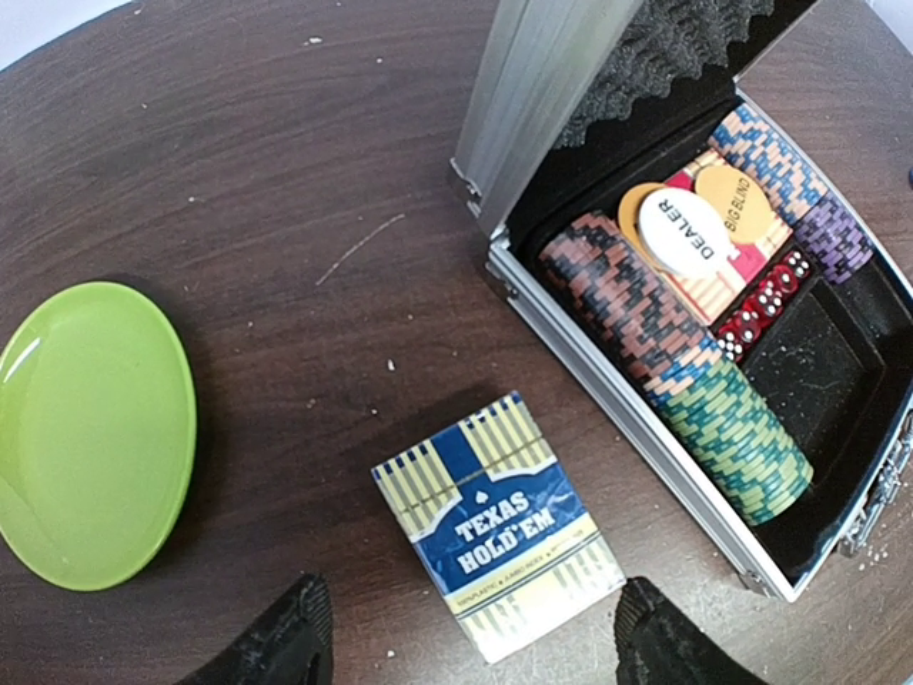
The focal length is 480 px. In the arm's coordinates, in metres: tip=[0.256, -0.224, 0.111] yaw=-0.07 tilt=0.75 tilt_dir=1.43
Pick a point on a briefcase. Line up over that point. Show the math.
Briefcase: pixel (743, 346)
Spot straight below the gripper: (458, 565)
Error right in the image: about 0.134 m
Error up in the image: about 0.092 m
Image right, in the arm's axes = (cos(yaw), sin(yaw)) = (cos(-0.07), sin(-0.07)) = (0.998, -0.070)
Image up, in the arm's axes = (-sin(yaw), cos(yaw)) = (0.070, 0.998)
Move = error right * image right + error up * image up = 0.134 * (0.998, -0.070) + 0.092 * (0.070, 0.998) = (0.140, 0.082) m
New position = tip + move = (0.256, -0.224) + (0.140, 0.082) = (0.396, -0.142) m
Distance to move = sqrt(0.140^2 + 0.082^2) = 0.162 m
Lined up before moving (within 0.02 m)? 0.162 >= 0.02, so no
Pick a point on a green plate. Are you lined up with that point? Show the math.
Green plate: pixel (96, 384)
Spot straight below the gripper: (458, 565)
Error right in the image: about -0.185 m
Error up in the image: about 0.067 m
Image right, in the arm's axes = (cos(yaw), sin(yaw)) = (cos(-0.07), sin(-0.07)) = (0.998, -0.070)
Image up, in the arm's axes = (-sin(yaw), cos(yaw)) = (0.070, 0.998)
Move = error right * image right + error up * image up = -0.185 * (0.998, -0.070) + 0.067 * (0.070, 0.998) = (-0.180, 0.080) m
New position = tip + move = (0.256, -0.224) + (-0.180, 0.080) = (0.076, -0.144) m
Distance to move = sqrt((-0.180)^2 + 0.080^2) = 0.197 m
Lined up (within 0.02 m)? 0.197 >= 0.02, so no
